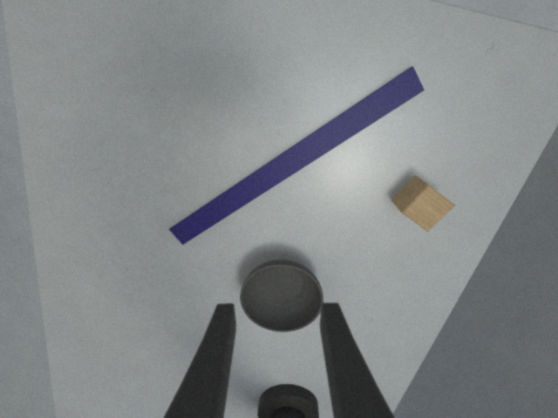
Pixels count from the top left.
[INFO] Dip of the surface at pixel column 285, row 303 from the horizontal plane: 33 deg
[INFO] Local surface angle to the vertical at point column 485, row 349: 0 deg
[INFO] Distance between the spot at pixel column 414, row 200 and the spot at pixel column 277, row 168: 5.3 inches
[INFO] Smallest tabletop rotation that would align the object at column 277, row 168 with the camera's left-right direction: 34 deg
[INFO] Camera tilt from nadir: 23 deg
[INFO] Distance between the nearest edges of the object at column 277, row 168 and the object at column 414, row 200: 2.7 inches
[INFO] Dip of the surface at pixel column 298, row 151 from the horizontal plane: 0 deg
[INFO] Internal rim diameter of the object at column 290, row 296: 3.5 inches
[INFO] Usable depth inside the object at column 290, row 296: 1.2 inches
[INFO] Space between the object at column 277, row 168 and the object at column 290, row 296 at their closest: 2.5 inches
